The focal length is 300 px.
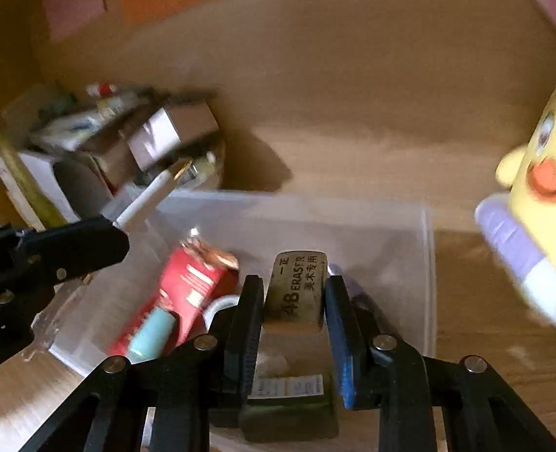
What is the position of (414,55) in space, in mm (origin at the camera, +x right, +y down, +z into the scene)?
(112, -140, 202)

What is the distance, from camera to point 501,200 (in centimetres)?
18.7

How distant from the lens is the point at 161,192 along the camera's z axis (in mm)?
150

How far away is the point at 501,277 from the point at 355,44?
0.23m

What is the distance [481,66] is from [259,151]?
0.25m

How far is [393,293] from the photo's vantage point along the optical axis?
21.8 cm

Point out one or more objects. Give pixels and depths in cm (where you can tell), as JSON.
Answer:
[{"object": "bin", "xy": [426, 259], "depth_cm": 15.2}, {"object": "pen", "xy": [153, 195], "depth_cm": 14.7}, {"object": "red box", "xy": [189, 283], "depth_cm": 23.0}, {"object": "dark green block", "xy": [292, 405]}]

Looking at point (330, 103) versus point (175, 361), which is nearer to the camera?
point (175, 361)

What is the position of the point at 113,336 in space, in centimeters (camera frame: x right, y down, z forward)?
(-14.9, 10.0, 23.1)

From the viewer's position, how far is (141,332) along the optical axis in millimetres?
209

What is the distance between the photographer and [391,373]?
0.07 metres

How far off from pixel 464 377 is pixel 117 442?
8.3 cm

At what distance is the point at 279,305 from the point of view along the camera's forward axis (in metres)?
0.12

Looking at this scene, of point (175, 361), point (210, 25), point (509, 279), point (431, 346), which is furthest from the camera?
point (210, 25)

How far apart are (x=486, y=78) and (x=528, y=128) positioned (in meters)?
0.07

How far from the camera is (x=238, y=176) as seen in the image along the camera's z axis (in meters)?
0.37

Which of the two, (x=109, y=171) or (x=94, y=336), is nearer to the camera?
(x=94, y=336)

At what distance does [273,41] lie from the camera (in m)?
0.24
